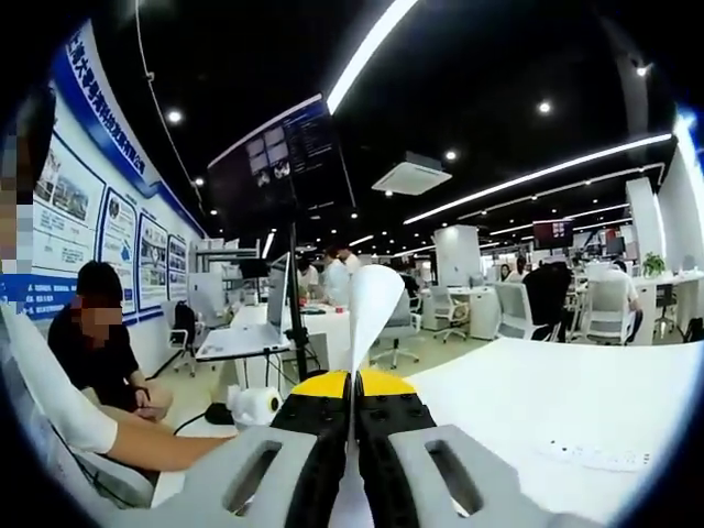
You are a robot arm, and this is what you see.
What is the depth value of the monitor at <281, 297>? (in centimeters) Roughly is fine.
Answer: approximately 63cm
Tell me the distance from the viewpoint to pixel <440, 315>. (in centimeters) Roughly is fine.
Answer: approximately 359cm
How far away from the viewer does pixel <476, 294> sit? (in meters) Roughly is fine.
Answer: approximately 3.23m
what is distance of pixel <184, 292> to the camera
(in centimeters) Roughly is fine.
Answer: approximately 341cm
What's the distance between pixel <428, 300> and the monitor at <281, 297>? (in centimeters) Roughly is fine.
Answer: approximately 386cm
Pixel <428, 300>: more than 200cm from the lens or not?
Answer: yep
